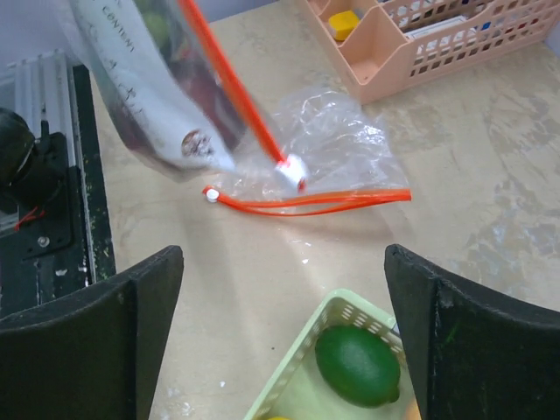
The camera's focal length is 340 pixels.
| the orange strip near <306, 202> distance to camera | 40.6 centimetres |
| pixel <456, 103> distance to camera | 49.4 centimetres |
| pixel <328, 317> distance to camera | 34.4 centimetres |
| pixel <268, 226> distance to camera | 44.3 centimetres |
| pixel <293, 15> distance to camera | 60.6 centimetres |
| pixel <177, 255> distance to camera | 14.2 centimetres |
